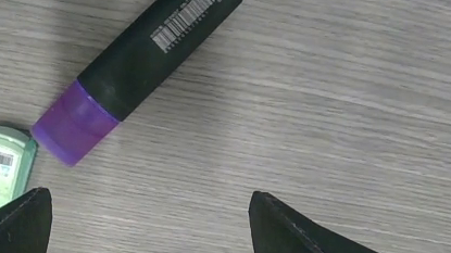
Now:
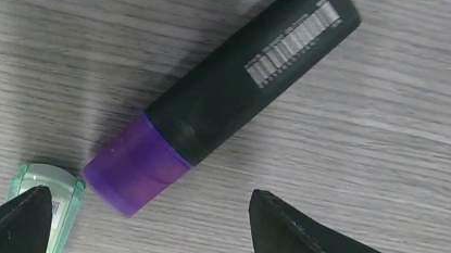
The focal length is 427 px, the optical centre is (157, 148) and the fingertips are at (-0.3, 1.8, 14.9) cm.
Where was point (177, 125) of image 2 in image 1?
[104, 88]
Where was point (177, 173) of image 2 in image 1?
[108, 128]
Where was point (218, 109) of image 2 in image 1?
[133, 72]
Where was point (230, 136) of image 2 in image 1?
[148, 96]
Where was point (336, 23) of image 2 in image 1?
out of view
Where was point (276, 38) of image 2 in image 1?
[173, 12]
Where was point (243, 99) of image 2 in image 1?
[153, 63]
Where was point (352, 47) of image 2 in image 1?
[244, 19]
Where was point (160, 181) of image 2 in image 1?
[95, 136]
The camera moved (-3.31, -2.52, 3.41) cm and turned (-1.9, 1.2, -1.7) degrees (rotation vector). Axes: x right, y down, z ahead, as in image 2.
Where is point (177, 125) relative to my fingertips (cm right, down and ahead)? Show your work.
Match in image 1: (104, 88)
Lens distortion: small
With the camera's turn undone = (104, 88) rotated by (1.9, -1.2, 1.7) degrees = (97, 72)
Parallax in x = 97 − 177 = -80 px
Pixels from centre = 97 − 157 = -60 px
Depth = (focal length × move right − pixels from centre × move ahead) ÷ parallax = (427 × (-3.31) − (-60) × 3.41) ÷ (-80) = (-1413.37 − (-204.6)) ÷ (-80) = -1208.77 ÷ (-80) = 15.1 cm
Right of the camera = (x − centre x) × depth ÷ focal length = (177 − 157) × 15.1 ÷ 427 = 0.7 cm
Down from the camera = (y − centre y) × depth ÷ focal length = (125 − 148) × 15.1 ÷ 427 = -0.8 cm
From the fingertips = (right, down, depth) − fingertips = (0.7, -0.8, 15.1) − (-0.3, 1.8, 14.9) = (1.0, -2.6, 0.2) cm
Would closing now pinch that exact spot? no
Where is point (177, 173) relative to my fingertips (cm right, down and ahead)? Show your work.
Match in image 1: (108, 128)
Lens distortion: small
With the camera's turn undone = (108, 128) rotated by (1.9, -1.2, 1.7) degrees = (100, 112)
Parallax in x = 100 − 177 = -77 px
Pixels from centre = 100 − 157 = -57 px
Depth = (focal length × move right − pixels from centre × move ahead) ÷ parallax = (427 × (-3.31) − (-57) × 3.41) ÷ (-77) = (-1413.37 − (-194.37)) ÷ (-77) = -1219 ÷ (-77) = 15.8 cm
Right of the camera = (x − centre x) × depth ÷ focal length = (177 − 157) × 15.8 ÷ 427 = 0.7 cm
Down from the camera = (y − centre y) × depth ÷ focal length = (173 − 148) × 15.8 ÷ 427 = 0.9 cm
From the fingertips = (right, down, depth) − fingertips = (0.7, 0.9, 15.8) − (-0.3, 1.8, 14.9) = (1.0, -0.9, 0.9) cm
Would closing now pinch that exact spot? maybe
